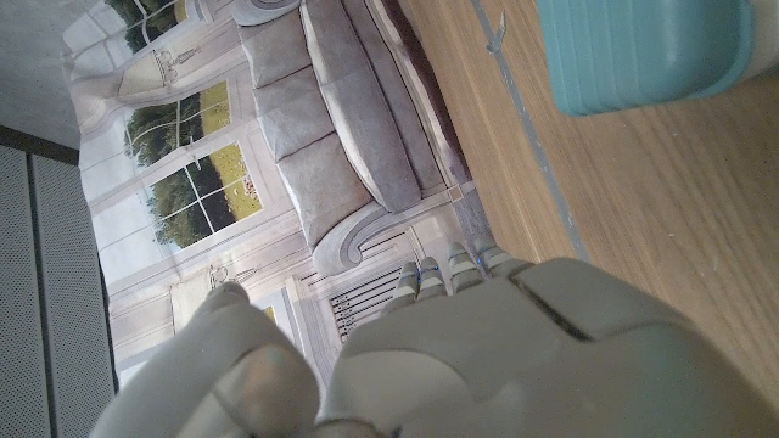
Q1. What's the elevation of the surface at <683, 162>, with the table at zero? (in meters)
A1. 0.000

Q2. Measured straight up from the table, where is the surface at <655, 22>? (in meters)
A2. 0.047

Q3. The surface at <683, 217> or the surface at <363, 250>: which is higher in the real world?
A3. surface at <363, 250>

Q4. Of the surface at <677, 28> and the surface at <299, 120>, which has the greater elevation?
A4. surface at <299, 120>

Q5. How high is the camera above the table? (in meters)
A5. 0.138

